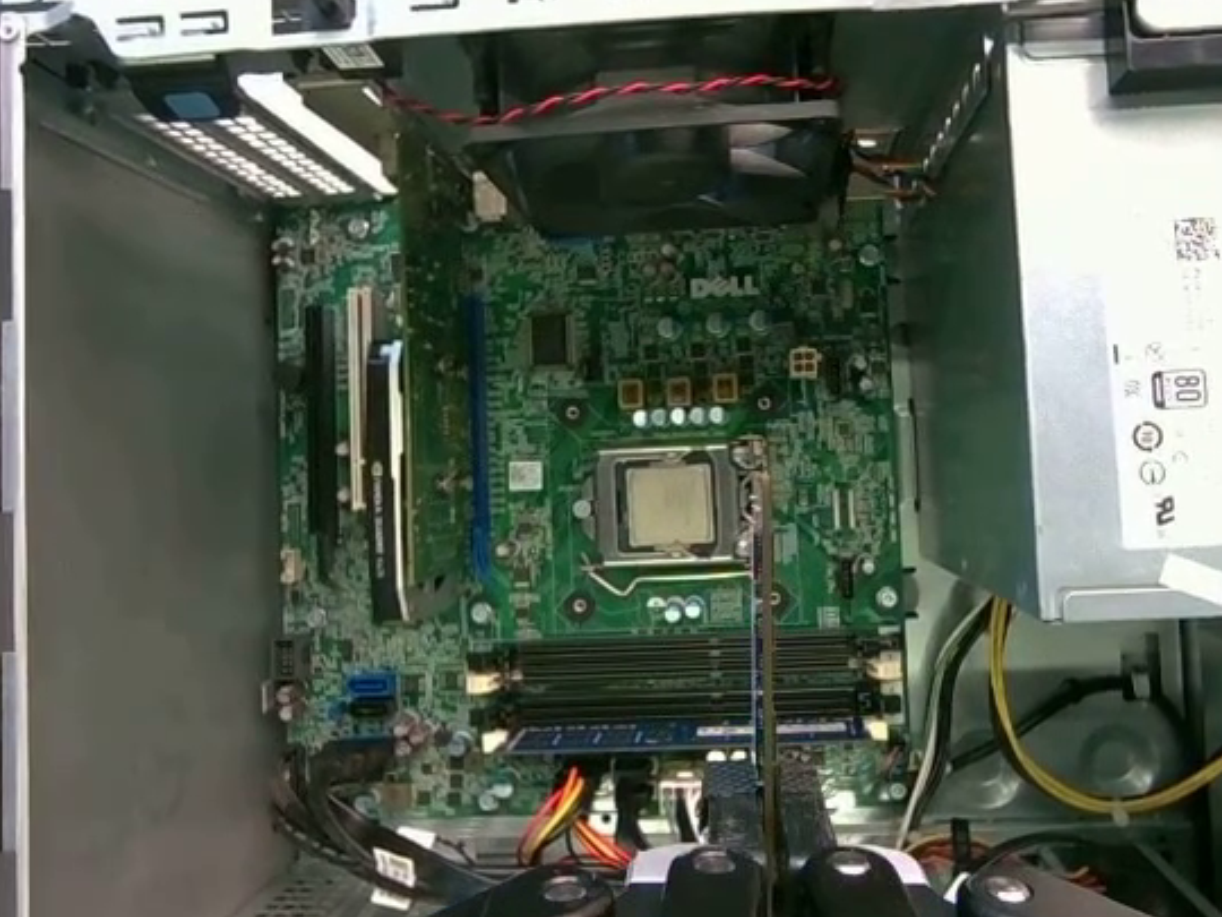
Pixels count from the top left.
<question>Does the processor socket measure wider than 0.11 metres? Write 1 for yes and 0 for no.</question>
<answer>0</answer>
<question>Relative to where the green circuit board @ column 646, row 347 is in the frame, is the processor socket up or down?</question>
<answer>down</answer>
